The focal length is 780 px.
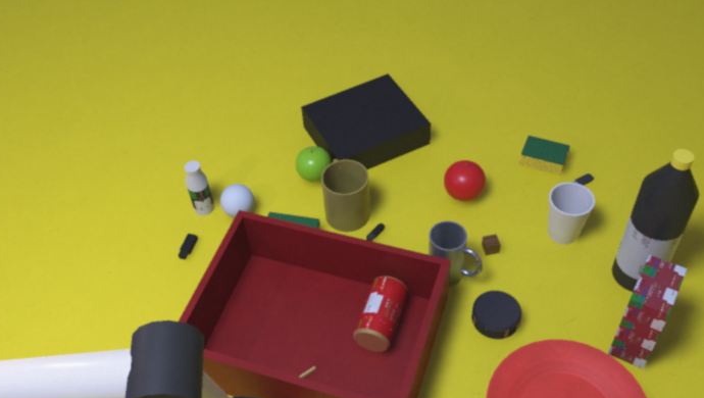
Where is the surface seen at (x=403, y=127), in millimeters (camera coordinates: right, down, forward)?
(107, -151, 1643)

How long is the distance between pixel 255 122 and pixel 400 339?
64.6 centimetres

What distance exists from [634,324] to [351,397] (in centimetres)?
46.6

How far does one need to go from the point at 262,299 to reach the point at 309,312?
0.309ft

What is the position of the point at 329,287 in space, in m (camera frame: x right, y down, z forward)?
(-0.043, 0.165, 1.460)

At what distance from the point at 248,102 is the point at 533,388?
916mm

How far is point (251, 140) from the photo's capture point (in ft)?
5.675

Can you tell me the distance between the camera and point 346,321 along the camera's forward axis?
140.9 centimetres

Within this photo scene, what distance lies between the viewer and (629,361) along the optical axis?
1.331 m

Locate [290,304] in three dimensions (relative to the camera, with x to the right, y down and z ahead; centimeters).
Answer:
(-11.4, 19.5, 143.9)

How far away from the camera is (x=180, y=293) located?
57.85 inches

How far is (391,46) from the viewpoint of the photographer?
6.297 ft

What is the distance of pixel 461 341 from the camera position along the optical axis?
4.515 ft

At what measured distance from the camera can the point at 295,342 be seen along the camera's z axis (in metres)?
1.386

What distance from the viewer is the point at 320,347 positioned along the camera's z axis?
4.517 ft

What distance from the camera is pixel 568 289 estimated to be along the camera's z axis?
56.59 inches
